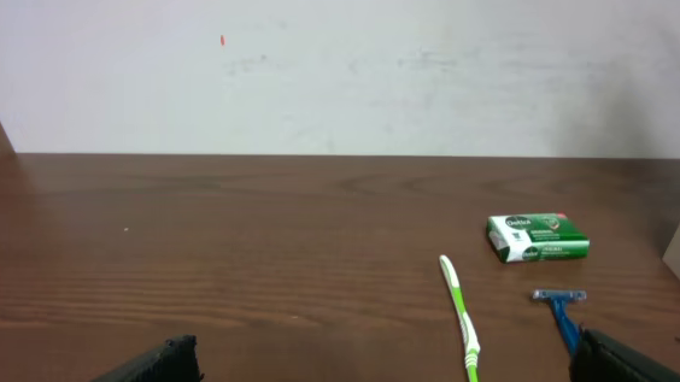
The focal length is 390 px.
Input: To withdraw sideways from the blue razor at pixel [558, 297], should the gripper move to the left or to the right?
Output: Left
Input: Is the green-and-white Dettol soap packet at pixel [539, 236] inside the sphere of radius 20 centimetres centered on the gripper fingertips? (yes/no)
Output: No
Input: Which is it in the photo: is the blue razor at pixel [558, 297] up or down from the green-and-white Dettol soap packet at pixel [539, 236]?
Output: Down
